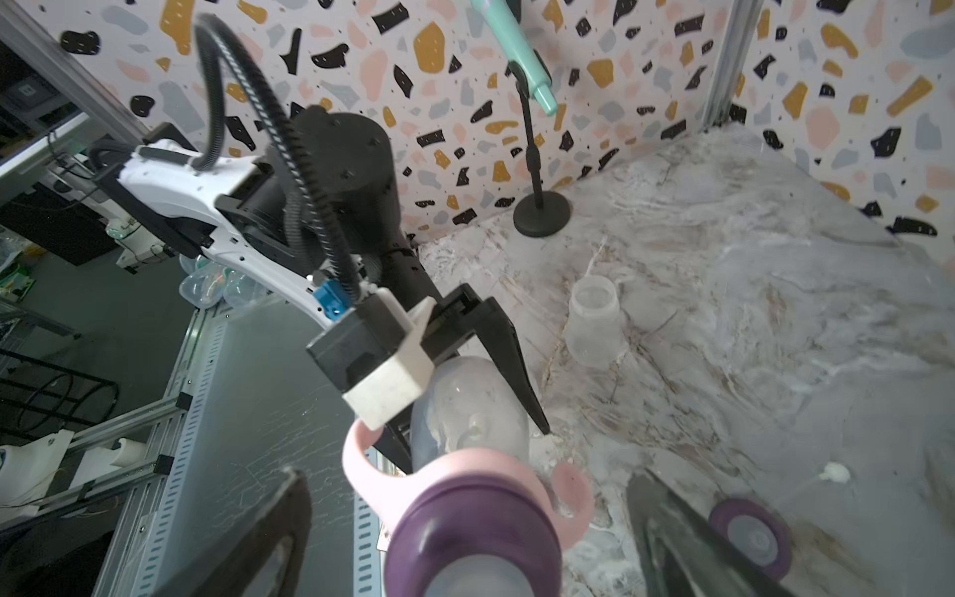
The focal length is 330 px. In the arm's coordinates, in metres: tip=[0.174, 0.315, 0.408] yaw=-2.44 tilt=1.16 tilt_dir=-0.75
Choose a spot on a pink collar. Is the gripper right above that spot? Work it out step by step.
Pink collar: at (464, 464)
Where the gripper would land: (491, 503)
Offset right in the image ≈ -0.011 m
Offset up in the image ≈ 0.013 m
Image right, in the arm's axes = (cos(yaw), sin(yaw)) = (cos(-2.44), sin(-2.44)) = (-0.764, -0.645)
Image up, in the arm's axes = (-sin(yaw), cos(yaw)) = (0.645, -0.764)
Move = offset right × image right + offset up × image up = -0.011 × (-0.764, -0.645) + 0.013 × (0.645, -0.764) = (0.017, -0.003) m
New position = tip + move = (0.174, 0.315) + (0.017, -0.003) = (0.191, 0.312) m
Distance to move = √(0.017² + (-0.003)²) = 0.017 m
Lined up (within 0.02 m)? 0.017 < 0.02, so yes
